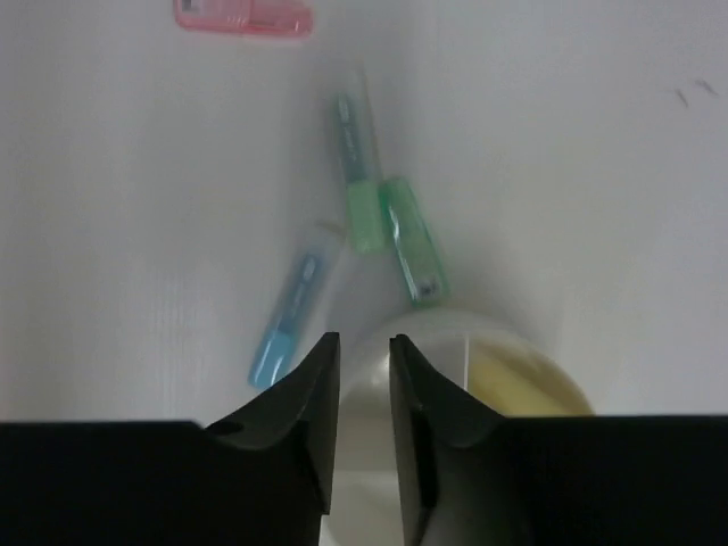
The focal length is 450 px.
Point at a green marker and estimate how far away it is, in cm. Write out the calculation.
Pixel: (425, 279)
Edges: (395, 179), (433, 304)
Apparent span = sqrt((433 - 395)^2 + (304 - 179)^2) = 131 px
True span: about 8.7 cm
Distance from the camera = focal length * true span / apparent span = 450 * 8.7 / 131 = 29.9 cm
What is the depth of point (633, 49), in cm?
28.9
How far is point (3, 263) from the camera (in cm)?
29.8
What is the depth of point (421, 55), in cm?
28.8
